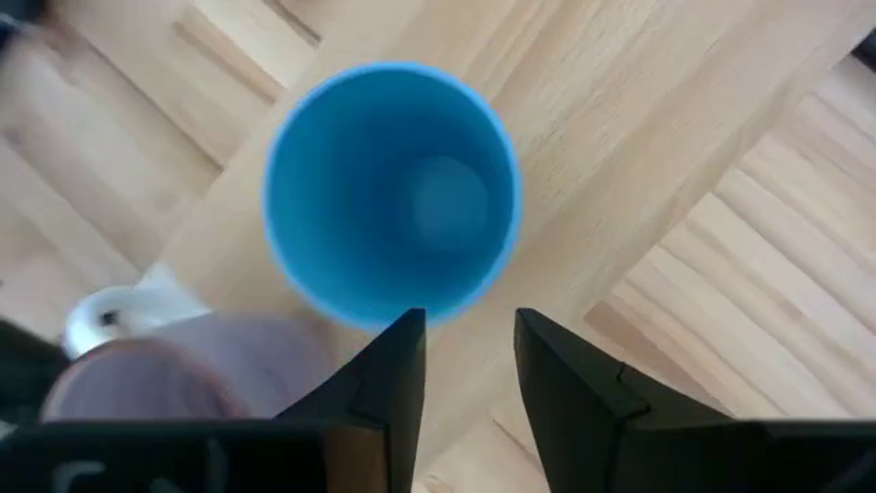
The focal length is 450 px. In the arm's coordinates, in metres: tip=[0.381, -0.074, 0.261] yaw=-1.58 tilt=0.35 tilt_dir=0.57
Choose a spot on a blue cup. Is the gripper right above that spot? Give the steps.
Blue cup: at (400, 210)
Spot straight below the gripper: (503, 271)
Error right in the image ≈ -0.053 m
Error up in the image ≈ 0.032 m
Image right, in the arm's axes = (cos(yaw), sin(yaw)) = (cos(-1.58), sin(-1.58)) = (-0.009, -1.000)
Image up, in the arm's axes = (-sin(yaw), cos(yaw)) = (1.000, -0.009)
Move = error right * image right + error up * image up = -0.053 * (-0.009, -1.000) + 0.032 * (1.000, -0.009) = (0.032, 0.053) m
Goal = tip + move = (0.381, -0.074) + (0.032, 0.053) = (0.413, -0.021) m
Distance to move = sqrt(0.032^2 + 0.053^2) = 0.062 m
Lined up (within 0.02 m)? 0.062 >= 0.02, so no
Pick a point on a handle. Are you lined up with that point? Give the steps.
Handle: at (138, 308)
Spot straight below the gripper: (503, 271)
Error right in the image ≈ -0.172 m
Error up in the image ≈ -0.017 m
Image right, in the arm's axes = (cos(yaw), sin(yaw)) = (cos(-1.58), sin(-1.58)) = (-0.009, -1.000)
Image up, in the arm's axes = (-sin(yaw), cos(yaw)) = (1.000, -0.009)
Move = error right * image right + error up * image up = -0.172 * (-0.009, -1.000) + (-0.017) * (1.000, -0.009) = (-0.015, 0.172) m
Goal = tip + move = (0.381, -0.074) + (-0.015, 0.172) = (0.366, 0.098) m
Distance to move = sqrt((-0.015)^2 + 0.172^2) = 0.173 m
Lined up (within 0.02 m)? 0.173 >= 0.02, so no
